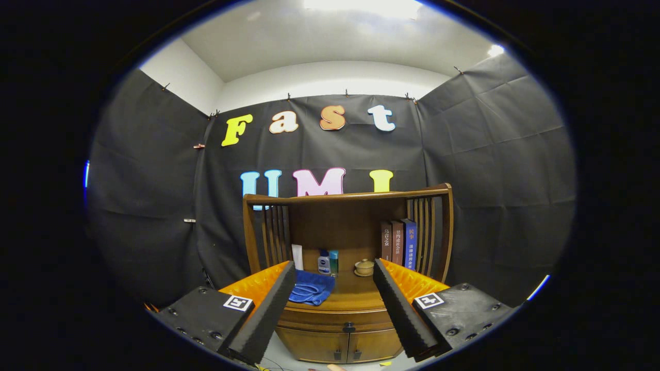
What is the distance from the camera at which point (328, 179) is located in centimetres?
110.0

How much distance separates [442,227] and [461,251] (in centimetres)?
68.3

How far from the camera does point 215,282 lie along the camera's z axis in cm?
96.3

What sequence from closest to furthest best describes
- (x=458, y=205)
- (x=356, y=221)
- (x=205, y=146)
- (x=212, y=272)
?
(x=356, y=221) → (x=458, y=205) → (x=212, y=272) → (x=205, y=146)

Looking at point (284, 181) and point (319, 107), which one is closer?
point (284, 181)

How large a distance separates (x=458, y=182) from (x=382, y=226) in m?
0.71

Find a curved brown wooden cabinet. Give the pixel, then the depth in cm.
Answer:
(346, 309), 37.9 cm

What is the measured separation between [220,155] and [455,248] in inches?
75.12

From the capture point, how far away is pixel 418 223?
0.56 meters

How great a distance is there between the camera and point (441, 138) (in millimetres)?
1002

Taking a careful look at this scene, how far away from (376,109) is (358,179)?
0.75 meters

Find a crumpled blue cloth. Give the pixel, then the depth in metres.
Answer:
[311,287], 0.449 metres

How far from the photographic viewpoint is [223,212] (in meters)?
1.07

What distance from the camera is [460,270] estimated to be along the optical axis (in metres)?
0.73

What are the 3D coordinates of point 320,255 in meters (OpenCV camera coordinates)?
(-0.056, 0.312, 0.683)

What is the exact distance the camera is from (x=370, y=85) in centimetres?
134.2

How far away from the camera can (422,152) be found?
3.755 feet

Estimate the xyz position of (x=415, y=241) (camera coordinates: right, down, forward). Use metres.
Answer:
(0.284, 0.196, 0.518)

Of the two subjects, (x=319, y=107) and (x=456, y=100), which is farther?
(x=319, y=107)
